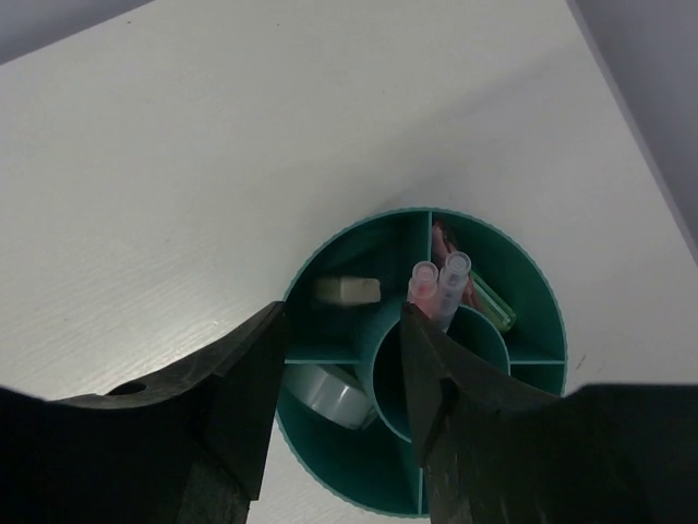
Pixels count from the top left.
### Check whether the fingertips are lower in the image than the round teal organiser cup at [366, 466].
no

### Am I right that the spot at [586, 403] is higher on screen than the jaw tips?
no

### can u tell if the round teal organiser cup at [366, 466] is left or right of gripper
right

